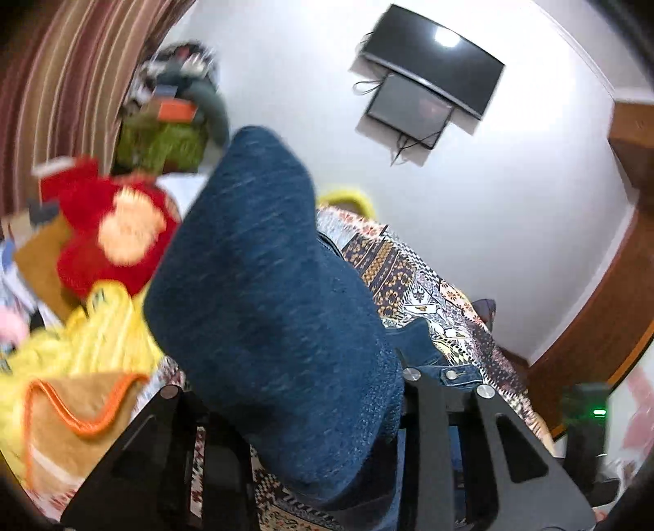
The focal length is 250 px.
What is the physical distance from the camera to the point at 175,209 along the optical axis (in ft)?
1.556

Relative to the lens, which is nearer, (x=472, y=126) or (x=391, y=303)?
(x=391, y=303)

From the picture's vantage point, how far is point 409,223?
1.419m

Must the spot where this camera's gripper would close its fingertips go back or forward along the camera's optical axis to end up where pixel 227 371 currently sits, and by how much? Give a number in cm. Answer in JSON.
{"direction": "back", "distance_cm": 8.3}

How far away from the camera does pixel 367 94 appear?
44.84 inches

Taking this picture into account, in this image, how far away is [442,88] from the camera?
991 millimetres

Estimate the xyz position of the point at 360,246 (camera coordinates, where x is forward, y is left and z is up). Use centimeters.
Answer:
(62.8, -8.1, 4.2)

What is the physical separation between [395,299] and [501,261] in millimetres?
1322

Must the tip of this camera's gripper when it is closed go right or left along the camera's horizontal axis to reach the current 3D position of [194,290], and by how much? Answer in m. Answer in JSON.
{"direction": "left", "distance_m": 0.027}

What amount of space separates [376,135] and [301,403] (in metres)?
1.420

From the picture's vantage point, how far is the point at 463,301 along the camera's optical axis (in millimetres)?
712

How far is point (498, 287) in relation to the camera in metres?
1.477

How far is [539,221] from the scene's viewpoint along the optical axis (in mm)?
1219

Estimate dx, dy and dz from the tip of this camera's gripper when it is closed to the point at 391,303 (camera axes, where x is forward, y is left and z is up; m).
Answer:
(0.416, -0.144, -0.057)

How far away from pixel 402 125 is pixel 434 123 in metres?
0.173

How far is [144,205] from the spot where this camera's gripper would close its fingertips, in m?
0.427

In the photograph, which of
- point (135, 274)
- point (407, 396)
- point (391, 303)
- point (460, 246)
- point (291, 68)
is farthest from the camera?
point (460, 246)

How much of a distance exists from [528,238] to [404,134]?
42.70 inches

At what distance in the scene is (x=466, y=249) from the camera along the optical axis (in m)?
1.416

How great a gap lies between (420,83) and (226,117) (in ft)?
3.609

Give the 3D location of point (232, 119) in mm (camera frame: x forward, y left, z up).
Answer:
(1294, 590, 888)

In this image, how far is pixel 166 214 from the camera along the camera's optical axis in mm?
410

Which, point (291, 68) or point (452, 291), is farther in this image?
point (291, 68)

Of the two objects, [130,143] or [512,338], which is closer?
[130,143]

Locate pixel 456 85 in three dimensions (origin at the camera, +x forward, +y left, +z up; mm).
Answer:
(963, -690, 952)

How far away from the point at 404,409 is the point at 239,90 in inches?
66.25

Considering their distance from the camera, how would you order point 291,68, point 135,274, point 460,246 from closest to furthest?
point 135,274, point 291,68, point 460,246
